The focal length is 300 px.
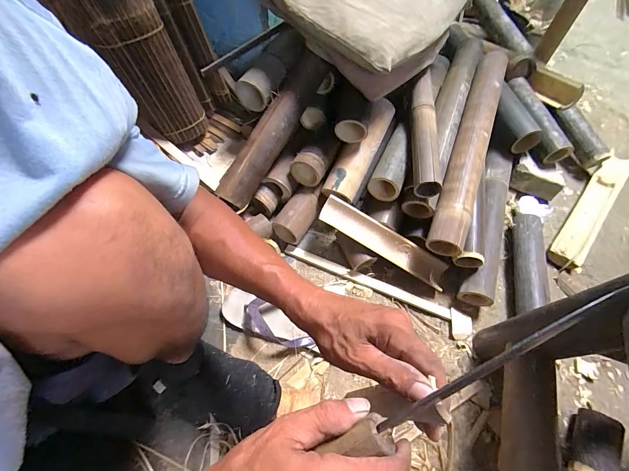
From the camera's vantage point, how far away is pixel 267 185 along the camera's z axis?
2.194 ft

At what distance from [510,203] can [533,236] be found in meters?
0.133

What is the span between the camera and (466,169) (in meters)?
0.604

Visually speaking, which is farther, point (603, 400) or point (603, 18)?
point (603, 18)

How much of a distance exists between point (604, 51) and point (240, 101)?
135.3cm

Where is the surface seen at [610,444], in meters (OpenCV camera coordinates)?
(0.469, 0.331, 0.470)

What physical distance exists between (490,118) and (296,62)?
438 millimetres

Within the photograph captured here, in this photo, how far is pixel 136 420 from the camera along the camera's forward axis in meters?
0.489

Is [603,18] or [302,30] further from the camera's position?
[603,18]

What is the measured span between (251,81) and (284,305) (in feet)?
1.626

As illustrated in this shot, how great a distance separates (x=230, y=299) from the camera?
58.4cm

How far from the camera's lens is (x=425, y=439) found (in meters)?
0.514

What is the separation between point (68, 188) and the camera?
13.8cm

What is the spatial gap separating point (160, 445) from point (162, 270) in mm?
465

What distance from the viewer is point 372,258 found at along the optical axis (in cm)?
61.3

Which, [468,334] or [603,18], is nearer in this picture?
[468,334]

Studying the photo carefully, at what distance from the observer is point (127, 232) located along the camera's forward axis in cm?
16.0

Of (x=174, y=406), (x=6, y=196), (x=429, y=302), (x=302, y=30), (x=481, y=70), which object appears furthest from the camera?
(x=481, y=70)

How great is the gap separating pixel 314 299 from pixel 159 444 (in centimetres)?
41.6

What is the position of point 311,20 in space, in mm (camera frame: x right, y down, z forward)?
(-5, -379, 525)

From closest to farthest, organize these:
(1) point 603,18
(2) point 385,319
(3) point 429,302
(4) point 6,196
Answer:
1. (4) point 6,196
2. (2) point 385,319
3. (3) point 429,302
4. (1) point 603,18

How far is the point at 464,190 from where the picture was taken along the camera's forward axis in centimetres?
58.1

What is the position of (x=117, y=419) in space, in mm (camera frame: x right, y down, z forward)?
(-320, 300, 483)
